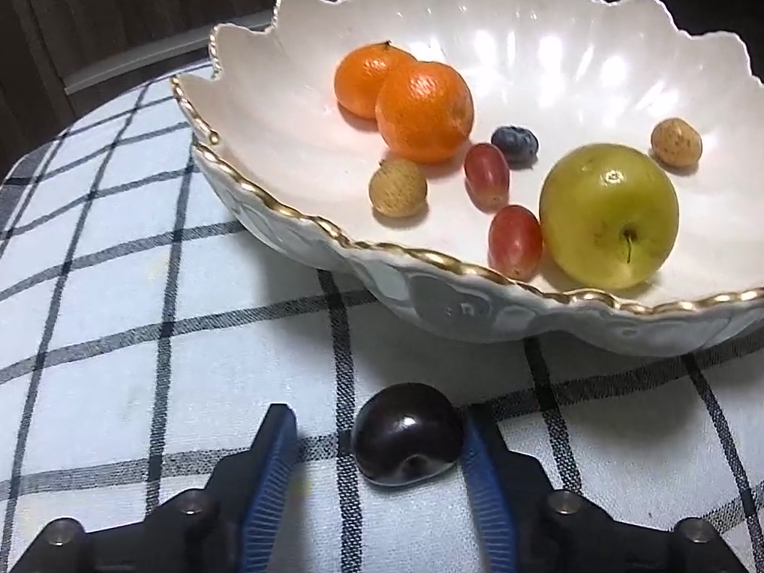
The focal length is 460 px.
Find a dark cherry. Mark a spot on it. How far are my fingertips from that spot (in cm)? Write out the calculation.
Where the fingertips would meet: pixel (376, 418), depth ~ 13.1 cm
Dark cherry: pixel (407, 436), depth ~ 10.8 cm
Ahead = object depth - fingertip depth = 10.8 - 13.1 = -2.3 cm
Right of the fingertips ~ 0.7 cm
Down from the fingertips ~ -0.2 cm
Straight-line distance = sqrt(ahead**2 + right**2 + down**2) = sqrt((-2.3)**2 + 0.7**2 + (-0.2)**2) = 2.4 cm
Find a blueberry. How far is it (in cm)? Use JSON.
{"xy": [514, 144], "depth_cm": 18.5}
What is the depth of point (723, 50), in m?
0.174
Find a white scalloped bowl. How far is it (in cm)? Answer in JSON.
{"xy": [458, 304], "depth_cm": 8.4}
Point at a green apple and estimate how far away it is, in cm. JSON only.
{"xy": [608, 215], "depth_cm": 12.1}
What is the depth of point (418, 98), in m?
0.170
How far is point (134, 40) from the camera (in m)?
0.557
